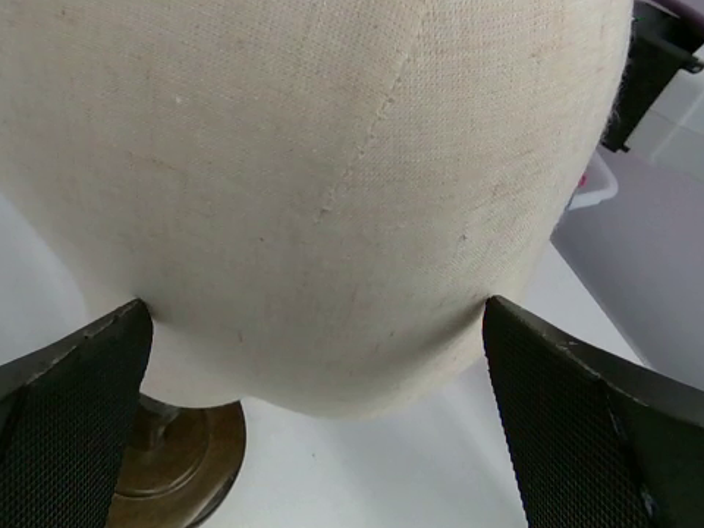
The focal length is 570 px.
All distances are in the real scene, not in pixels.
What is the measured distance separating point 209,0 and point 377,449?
18.70 inches

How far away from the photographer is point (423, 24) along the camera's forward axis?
0.287ft

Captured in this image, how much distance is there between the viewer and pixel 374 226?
0.109 metres

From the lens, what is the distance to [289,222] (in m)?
0.108

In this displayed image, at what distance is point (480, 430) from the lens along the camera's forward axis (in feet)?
1.864

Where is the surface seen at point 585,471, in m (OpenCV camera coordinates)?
(0.038, 0.034, 0.096)

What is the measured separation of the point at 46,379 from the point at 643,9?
13.47 inches

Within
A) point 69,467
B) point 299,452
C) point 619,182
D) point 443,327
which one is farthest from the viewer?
point 619,182

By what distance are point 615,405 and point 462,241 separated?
0.046m

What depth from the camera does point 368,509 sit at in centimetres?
47.8

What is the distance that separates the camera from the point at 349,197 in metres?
0.103

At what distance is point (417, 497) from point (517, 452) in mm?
407

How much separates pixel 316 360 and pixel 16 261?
0.418 m

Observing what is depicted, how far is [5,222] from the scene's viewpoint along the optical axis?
476 mm

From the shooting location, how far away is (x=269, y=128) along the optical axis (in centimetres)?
9.5

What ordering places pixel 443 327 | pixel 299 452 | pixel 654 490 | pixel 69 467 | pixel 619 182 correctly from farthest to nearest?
pixel 619 182 → pixel 299 452 → pixel 443 327 → pixel 69 467 → pixel 654 490

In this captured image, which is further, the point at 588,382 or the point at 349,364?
the point at 349,364

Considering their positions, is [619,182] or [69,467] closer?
[69,467]

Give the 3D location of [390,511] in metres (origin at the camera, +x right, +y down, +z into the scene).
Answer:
(0.032, 0.206, 0.486)

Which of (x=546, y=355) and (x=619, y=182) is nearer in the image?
(x=546, y=355)

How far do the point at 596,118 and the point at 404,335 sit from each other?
0.220 ft

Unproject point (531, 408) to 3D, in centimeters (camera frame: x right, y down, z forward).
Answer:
(3.6, 2.9, 11.9)

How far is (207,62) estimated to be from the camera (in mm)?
89
